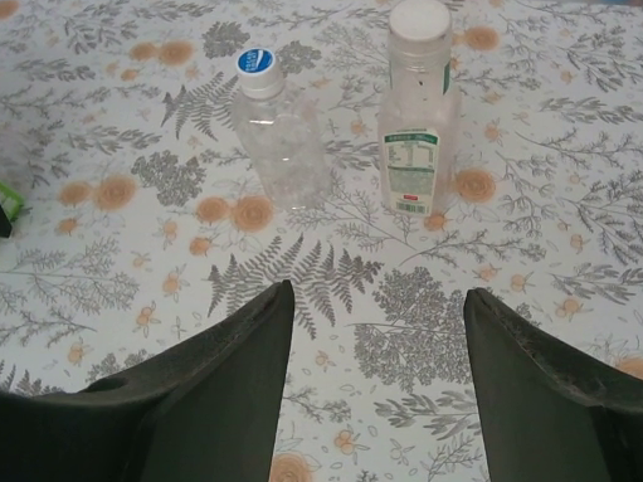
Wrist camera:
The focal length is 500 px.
After turning the image a quarter turn counterclockwise, would the plain bottle @ column 277, row 139 sit below or above the white cap @ column 419, row 19? Answer: Below.
Which way would a fan aimed from the blue cap @ column 256, row 62 at the white-label bottle @ column 418, row 120 push the air, right or left as seen by the camera? Answer: Right.
Horizontally in the camera view, the space between the white-label bottle @ column 418, row 120 and the plain bottle @ column 277, row 139 lies on which side of the white-label bottle @ column 418, row 120, right or left? Answer: Left.
Scanning the image column by column from right to left, which do you reach first, the blue cap @ column 256, row 62 or the white cap @ column 419, row 19? Answer: The white cap.
To drag a selection box from the center of the plain bottle @ column 277, row 139 to the center of the white cap @ column 419, row 19 in top-origin pixel coordinates, would the y displacement be negative or positive? Answer: Negative.
